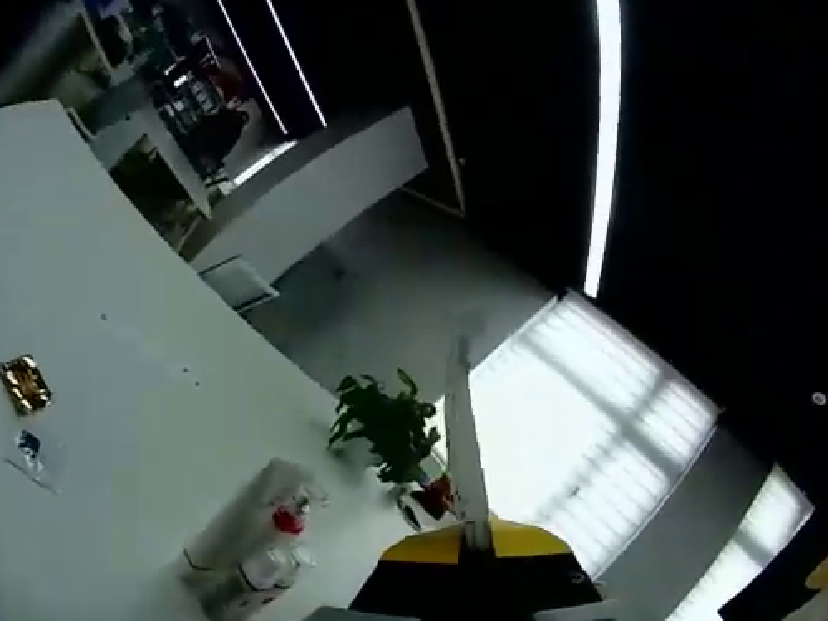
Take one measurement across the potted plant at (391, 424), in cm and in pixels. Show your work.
Real size ≈ 36.3 cm
Opposite edges: (337, 390), (431, 450)
Size in pixels = √((431 − 337)² + (450 − 390)²) = 112 px
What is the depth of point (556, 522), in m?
2.205
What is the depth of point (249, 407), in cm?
67.1
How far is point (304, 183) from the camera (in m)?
2.346
